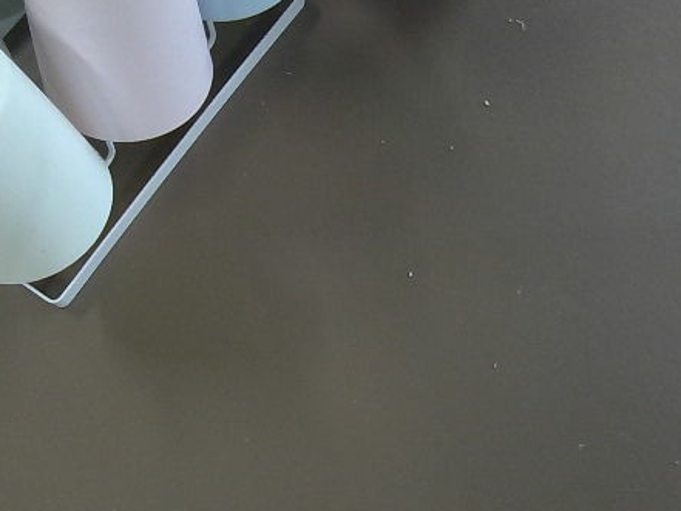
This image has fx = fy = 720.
depth from camera for point [650, 238]
(Unit: meters)
Answer: 0.405
What's the 3D distance point [317, 468] to point [409, 247] in meters?
Answer: 0.127
Depth of point [153, 27] from the viewer in meters?
Answer: 0.265
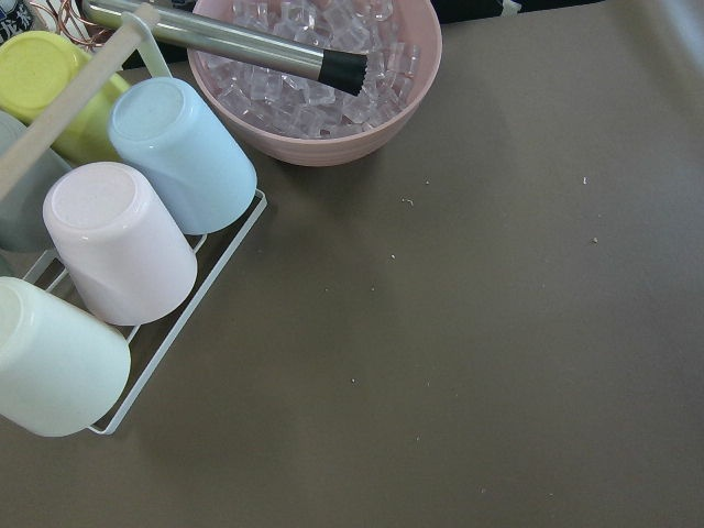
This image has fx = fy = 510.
depth from camera for point [597, 274]
(Unit: meters)
Answer: 0.438
What's the 3D distance point [349, 381] to point [262, 499] in meters?
Answer: 0.106
Depth of point [33, 216] from the viewer in meters?
Answer: 0.316
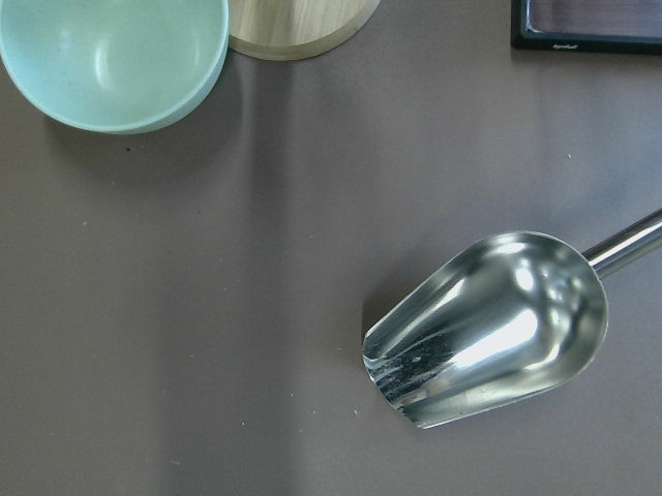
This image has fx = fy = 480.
depth from camera for point [582, 390]
(Unit: meters)
Answer: 0.319
What's the 3D distance point [73, 36] to point [88, 243] in meters?
Answer: 0.136
Depth of point [522, 191] from the viewer in meters?
Answer: 0.326
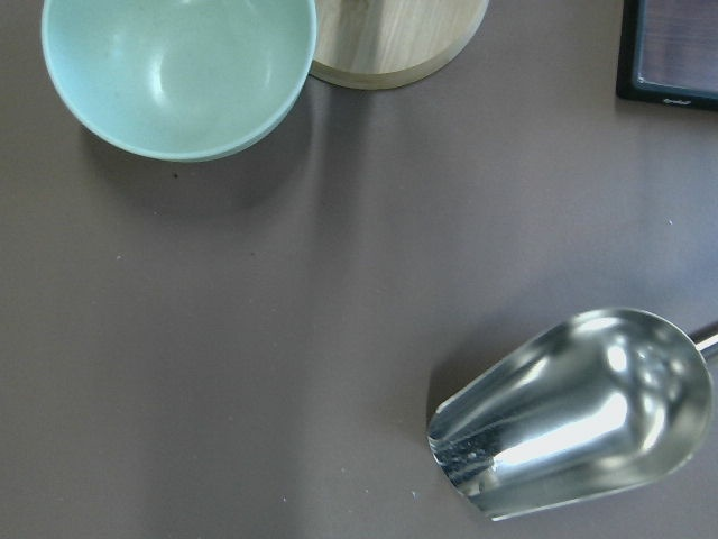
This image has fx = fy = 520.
depth from camera for point [257, 426]
(Unit: meters)
Answer: 0.304
What's the 3D distance point [79, 24] to point [481, 318] in meters?
Answer: 0.273
Depth of point [481, 318] from the viewer in meters?
Answer: 0.312
